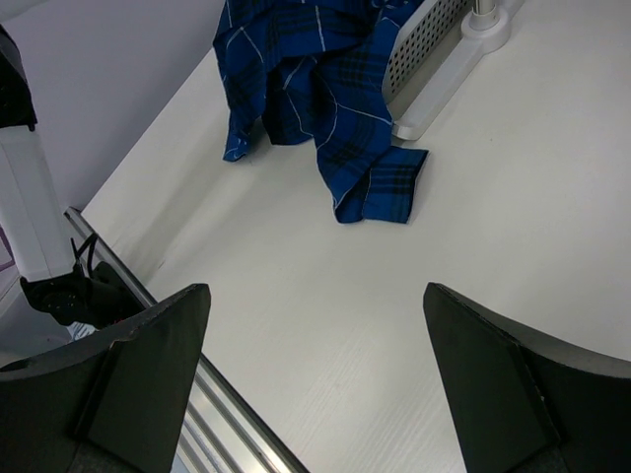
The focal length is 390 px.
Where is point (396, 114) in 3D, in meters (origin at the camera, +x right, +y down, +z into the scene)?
(0.102, -0.166, 0.507)

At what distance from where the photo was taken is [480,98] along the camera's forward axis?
1.536ft

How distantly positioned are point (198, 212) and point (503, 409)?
56.5 cm

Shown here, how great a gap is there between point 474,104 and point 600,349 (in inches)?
11.81

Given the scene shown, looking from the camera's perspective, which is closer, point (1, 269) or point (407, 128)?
point (407, 128)

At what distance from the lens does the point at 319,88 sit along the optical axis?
476mm

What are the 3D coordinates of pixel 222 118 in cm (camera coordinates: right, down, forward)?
(-16.9, -21.3, 67.0)

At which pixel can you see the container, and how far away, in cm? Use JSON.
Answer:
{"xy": [426, 36], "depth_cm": 46.9}

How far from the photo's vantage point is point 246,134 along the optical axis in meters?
0.556

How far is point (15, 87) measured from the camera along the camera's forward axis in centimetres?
31.7

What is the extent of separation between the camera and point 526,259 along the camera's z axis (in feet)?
1.223

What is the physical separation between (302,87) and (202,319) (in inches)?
14.65

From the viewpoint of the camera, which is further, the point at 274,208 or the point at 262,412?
the point at 274,208

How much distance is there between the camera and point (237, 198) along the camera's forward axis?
1.884 feet

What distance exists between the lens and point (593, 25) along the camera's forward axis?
0.445 meters

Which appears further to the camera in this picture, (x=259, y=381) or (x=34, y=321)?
(x=34, y=321)

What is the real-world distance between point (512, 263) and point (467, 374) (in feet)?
1.008

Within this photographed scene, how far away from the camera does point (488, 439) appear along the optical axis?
0.313 ft

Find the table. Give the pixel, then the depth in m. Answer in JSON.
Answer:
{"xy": [394, 324], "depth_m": 0.402}
